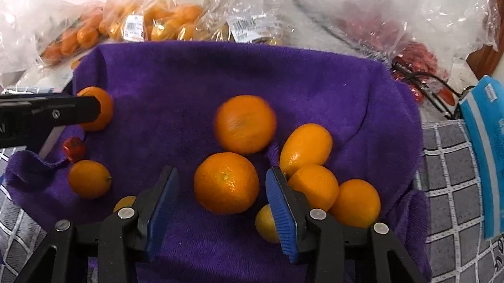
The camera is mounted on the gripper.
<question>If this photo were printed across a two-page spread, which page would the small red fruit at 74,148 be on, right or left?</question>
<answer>Left.</answer>
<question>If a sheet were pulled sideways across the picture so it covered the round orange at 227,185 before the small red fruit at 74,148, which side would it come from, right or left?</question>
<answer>Right.</answer>
